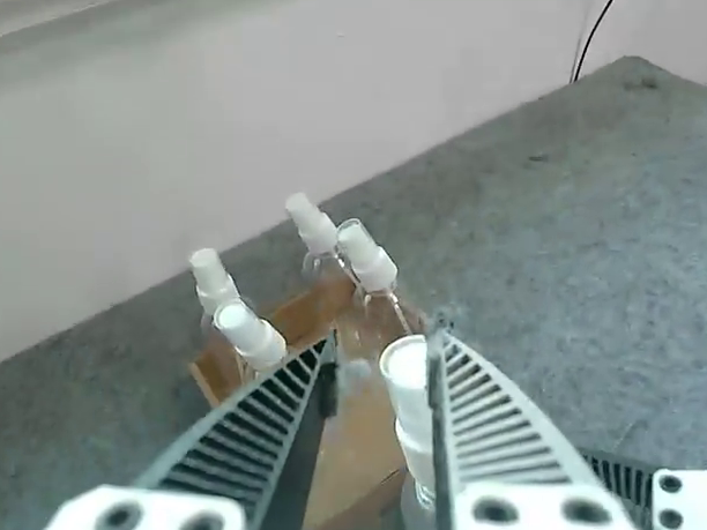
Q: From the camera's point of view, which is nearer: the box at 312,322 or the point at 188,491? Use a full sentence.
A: Measured from the camera, the closer of the box at 312,322 and the point at 188,491 is the point at 188,491.
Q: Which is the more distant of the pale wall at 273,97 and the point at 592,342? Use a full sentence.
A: In terms of distance to the camera, between the pale wall at 273,97 and the point at 592,342 the larger belongs to the pale wall at 273,97.
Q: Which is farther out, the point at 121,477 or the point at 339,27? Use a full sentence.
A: Of the pair the point at 121,477 and the point at 339,27, the one farther out is the point at 339,27.
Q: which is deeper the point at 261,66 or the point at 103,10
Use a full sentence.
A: Of the point at 261,66 and the point at 103,10, the one farther from the camera is the point at 261,66.
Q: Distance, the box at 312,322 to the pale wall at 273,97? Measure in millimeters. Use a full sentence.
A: Between the box at 312,322 and the pale wall at 273,97, the distance is 203 mm.
